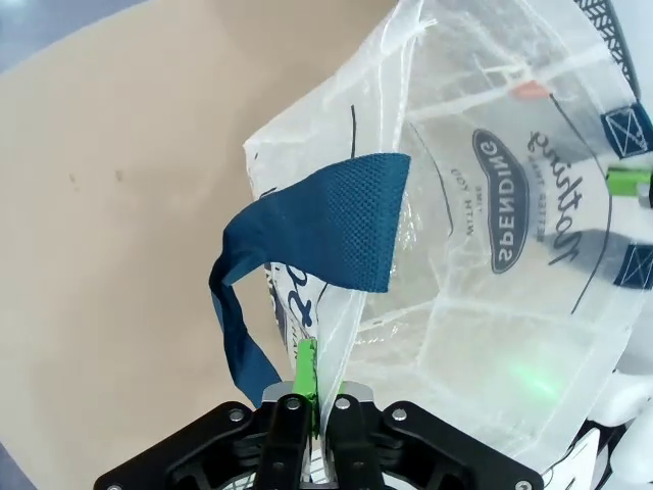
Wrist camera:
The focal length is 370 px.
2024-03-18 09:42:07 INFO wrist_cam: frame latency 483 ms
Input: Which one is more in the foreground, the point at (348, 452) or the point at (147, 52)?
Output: The point at (348, 452).
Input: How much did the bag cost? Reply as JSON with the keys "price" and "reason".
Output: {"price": null, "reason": "The photo doesn't show what the bag cost, so I can't tell."}
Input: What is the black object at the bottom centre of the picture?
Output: Your own gripper
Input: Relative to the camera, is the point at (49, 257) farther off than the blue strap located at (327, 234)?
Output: Yes.
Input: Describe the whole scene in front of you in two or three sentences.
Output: My black gripper, with green pads on its jaws, is pinching the edge of a translucent white bag that has dark printed lettering and blue woven straps. The bag lies open over a plain tan surface. Another gripper with a green tip is partly visible at the right edge, near some white objects.
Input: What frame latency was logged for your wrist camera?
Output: 483 ms
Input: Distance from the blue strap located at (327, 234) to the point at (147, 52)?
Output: 376 mm.
